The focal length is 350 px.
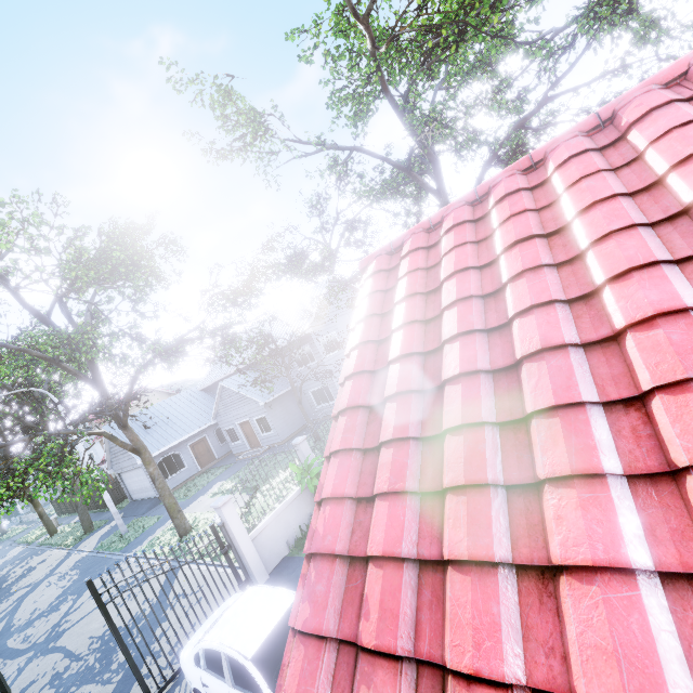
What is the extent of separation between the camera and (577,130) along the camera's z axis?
3.17 metres

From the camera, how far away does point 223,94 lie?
11.1 metres

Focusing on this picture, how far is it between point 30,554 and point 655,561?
4144 cm

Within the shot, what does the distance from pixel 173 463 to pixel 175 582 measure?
15.2 meters

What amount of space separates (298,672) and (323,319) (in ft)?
74.9

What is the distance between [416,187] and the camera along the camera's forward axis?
1894 centimetres

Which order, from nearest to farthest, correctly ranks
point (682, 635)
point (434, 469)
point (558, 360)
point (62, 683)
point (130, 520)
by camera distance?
point (682, 635)
point (558, 360)
point (434, 469)
point (62, 683)
point (130, 520)

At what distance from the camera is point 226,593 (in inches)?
386

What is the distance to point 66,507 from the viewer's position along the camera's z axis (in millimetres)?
40219

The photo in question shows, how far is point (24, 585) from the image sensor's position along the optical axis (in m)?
20.4

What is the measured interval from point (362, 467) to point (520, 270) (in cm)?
194

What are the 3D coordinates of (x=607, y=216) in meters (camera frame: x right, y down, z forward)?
(1.79, -0.89, 2.37)

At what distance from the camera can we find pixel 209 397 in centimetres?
3069

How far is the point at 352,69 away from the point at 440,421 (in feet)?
48.7

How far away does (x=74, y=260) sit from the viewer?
46.5 ft

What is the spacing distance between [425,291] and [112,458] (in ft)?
104

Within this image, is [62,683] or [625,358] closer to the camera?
[625,358]

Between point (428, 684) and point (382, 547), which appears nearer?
point (428, 684)

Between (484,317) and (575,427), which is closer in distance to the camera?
(575,427)

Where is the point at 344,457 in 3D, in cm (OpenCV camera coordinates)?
(-1, 91, 284)

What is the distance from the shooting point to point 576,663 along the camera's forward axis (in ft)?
4.40

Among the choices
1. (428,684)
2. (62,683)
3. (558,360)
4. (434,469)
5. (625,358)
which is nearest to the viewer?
(428,684)

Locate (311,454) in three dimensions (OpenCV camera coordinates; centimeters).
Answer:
(-123, 376, 1210)
